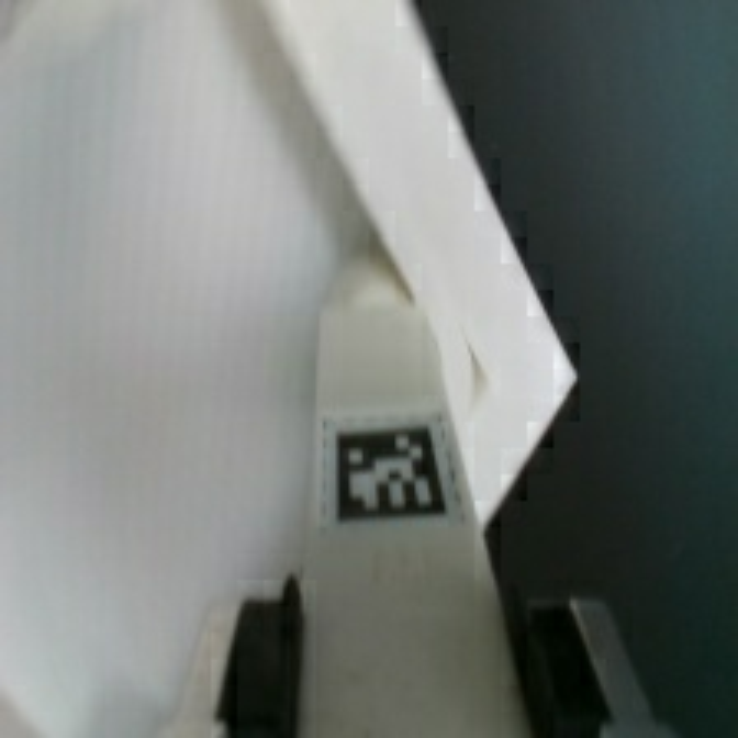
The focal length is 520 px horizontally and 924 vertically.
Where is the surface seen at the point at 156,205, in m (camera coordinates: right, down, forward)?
(-0.071, -0.029, 0.170)

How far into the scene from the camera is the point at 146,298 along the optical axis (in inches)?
6.93

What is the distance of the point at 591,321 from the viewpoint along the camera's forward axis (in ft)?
0.63

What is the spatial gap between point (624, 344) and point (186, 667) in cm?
18.2

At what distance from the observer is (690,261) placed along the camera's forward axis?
192mm

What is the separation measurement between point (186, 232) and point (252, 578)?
0.08 meters

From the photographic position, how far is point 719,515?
0.704 feet

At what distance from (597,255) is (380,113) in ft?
0.30

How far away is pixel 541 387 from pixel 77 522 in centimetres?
16.5

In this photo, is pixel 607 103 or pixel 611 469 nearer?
pixel 607 103

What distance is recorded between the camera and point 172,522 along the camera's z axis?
7.60 inches

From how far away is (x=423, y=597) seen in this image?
77 mm

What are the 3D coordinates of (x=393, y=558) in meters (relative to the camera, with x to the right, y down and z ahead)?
(0.003, 0.017, 0.082)

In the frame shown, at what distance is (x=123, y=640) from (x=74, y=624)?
0.059ft

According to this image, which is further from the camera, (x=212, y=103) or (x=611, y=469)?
(x=611, y=469)

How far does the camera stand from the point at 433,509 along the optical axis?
8.7 cm

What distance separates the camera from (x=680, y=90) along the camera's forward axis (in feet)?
0.59

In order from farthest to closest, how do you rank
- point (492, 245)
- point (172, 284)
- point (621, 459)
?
1. point (621, 459)
2. point (172, 284)
3. point (492, 245)

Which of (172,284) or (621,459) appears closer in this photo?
(172,284)

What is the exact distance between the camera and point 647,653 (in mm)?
225

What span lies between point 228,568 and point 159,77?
3.98 inches

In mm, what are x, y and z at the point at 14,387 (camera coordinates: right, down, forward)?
(-123, 5, 178)

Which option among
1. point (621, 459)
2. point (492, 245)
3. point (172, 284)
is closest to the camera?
point (492, 245)
